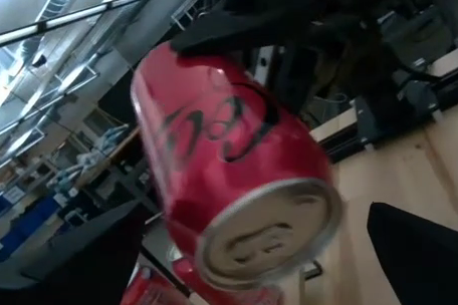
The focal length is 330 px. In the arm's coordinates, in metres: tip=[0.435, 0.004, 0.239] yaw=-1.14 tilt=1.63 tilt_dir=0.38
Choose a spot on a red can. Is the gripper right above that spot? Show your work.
Red can: at (241, 168)
Spot straight below the gripper: (270, 228)
Gap right in the image ~ 0.005 m (measured in the arm's xy plane; from this camera angle, the point appears left of the landing spot)
Gap up in the image ~ -0.003 m
Image right, in the arm's axes = (cos(yaw), sin(yaw)) = (cos(-1.14), sin(-1.14)) = (0.418, -0.909)
Image up, in the arm's axes = (-sin(yaw), cos(yaw)) = (0.909, 0.418)
Move = gap right * image right + gap up * image up = 0.005 * (0.418, -0.909) + (-0.003) * (0.909, 0.418) = (-0.001, -0.006) m
Goal = tip + move = (0.435, 0.004) + (-0.001, -0.006) = (0.434, -0.002) m
Length of the move = sqrt((-0.001)**2 + (-0.006)**2) = 0.006 m
Lined up (within 0.02 m)? 0.006 < 0.02, so yes
